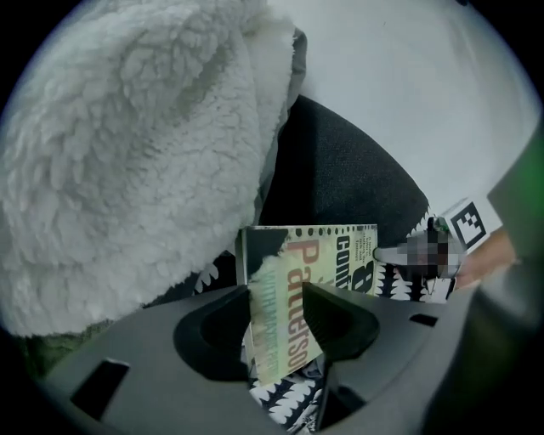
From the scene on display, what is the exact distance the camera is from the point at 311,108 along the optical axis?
0.694ft
